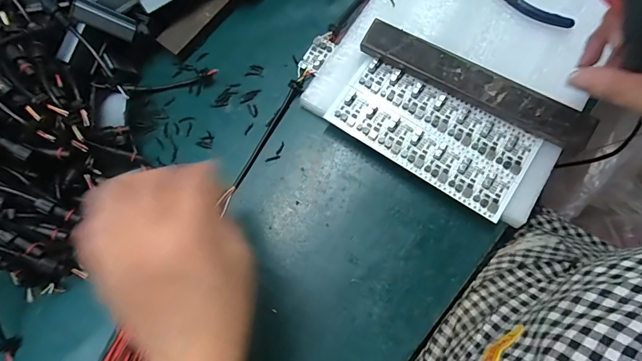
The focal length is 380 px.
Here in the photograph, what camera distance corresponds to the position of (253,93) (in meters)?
0.37

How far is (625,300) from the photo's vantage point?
7.83 inches

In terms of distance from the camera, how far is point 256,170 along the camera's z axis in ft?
1.15

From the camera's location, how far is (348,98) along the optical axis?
34.6 cm

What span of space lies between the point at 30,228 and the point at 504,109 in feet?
1.30

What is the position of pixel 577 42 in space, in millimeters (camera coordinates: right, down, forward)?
(241, -130, 352)

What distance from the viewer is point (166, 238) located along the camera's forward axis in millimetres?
200

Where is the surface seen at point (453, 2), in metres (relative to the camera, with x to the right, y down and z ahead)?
(0.131, -0.176, 0.371)

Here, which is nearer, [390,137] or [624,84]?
[624,84]

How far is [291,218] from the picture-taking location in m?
0.34

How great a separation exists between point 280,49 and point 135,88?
0.483 feet

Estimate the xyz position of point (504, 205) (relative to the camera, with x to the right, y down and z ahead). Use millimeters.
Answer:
(153, 21, 314)

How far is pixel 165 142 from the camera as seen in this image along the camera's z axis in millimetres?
362

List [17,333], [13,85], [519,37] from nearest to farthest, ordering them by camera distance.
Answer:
[13,85] → [17,333] → [519,37]

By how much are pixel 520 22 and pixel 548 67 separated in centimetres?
5.3

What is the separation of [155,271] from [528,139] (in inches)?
12.29

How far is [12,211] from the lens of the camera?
282mm

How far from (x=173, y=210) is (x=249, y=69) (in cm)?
21.5

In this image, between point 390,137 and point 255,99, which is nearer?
point 390,137

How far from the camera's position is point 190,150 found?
14.16 inches

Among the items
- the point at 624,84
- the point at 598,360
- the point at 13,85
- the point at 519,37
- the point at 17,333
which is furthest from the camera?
the point at 519,37

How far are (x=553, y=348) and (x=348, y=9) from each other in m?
0.35

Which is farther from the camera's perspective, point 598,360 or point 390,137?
point 390,137
